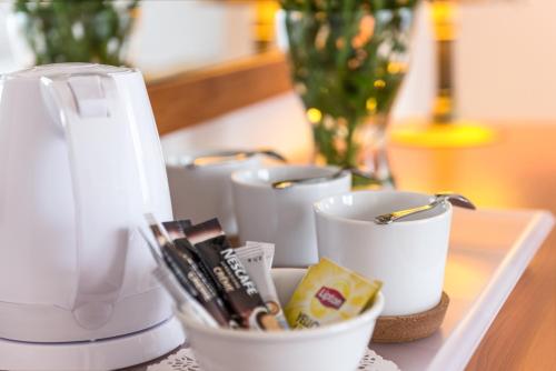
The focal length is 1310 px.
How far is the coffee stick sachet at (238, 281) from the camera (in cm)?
79.1
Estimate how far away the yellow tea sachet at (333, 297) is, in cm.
78.4
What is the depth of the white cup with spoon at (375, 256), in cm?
85.2
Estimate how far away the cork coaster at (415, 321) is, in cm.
86.2
